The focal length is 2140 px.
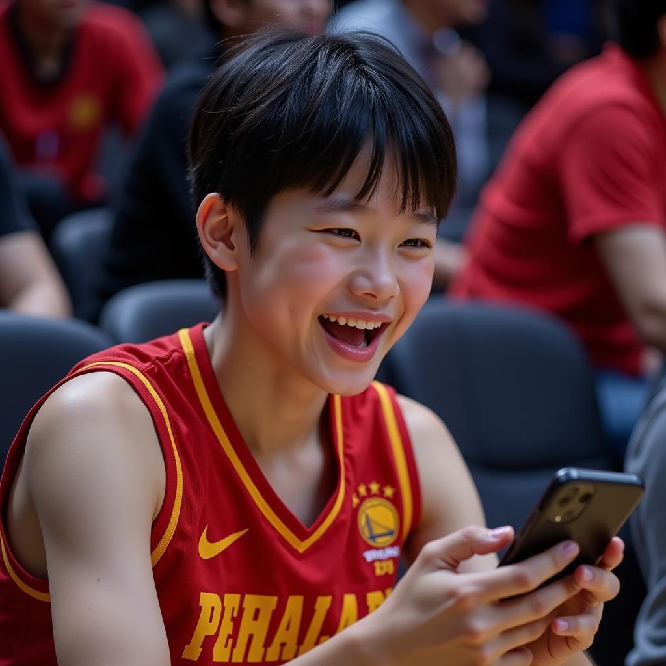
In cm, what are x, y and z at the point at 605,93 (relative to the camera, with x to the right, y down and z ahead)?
(57, -50, 448)

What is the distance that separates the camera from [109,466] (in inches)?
78.0

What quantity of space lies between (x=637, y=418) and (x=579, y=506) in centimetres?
256

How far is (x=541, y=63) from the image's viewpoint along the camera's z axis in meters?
11.1

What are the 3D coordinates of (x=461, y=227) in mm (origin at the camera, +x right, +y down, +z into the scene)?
(407, -335, 6789)

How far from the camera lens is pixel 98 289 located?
5020 millimetres

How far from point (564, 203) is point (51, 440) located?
287 cm

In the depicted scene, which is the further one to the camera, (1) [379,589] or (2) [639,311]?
(2) [639,311]

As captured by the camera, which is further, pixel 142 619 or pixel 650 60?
pixel 650 60

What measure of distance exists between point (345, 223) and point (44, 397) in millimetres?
345

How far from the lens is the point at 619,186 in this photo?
14.3 ft

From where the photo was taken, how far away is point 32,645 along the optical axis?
2.14 meters

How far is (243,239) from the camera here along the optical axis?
222 centimetres

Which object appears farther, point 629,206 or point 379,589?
point 629,206

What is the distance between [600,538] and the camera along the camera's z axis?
6.40 ft

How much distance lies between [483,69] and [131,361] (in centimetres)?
756

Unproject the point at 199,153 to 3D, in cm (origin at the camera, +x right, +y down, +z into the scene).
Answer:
(-15, -20, 238)

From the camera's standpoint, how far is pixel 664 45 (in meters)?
4.63

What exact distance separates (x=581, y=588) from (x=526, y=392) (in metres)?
2.14

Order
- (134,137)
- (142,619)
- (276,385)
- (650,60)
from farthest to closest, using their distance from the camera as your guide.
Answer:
(134,137) > (650,60) > (276,385) > (142,619)

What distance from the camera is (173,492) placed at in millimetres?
2113

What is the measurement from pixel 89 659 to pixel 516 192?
3203mm

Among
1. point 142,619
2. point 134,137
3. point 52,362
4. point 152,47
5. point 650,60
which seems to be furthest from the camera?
point 152,47
